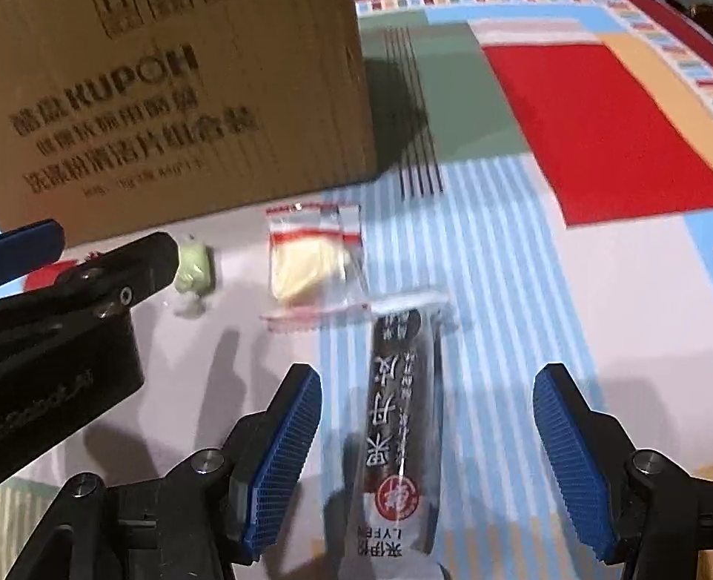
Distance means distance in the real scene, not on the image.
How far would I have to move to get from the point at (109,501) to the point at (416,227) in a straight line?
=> 0.158 m
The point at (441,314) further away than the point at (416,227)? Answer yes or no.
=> No
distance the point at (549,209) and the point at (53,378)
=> 0.192 m
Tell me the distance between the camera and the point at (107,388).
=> 0.086 m
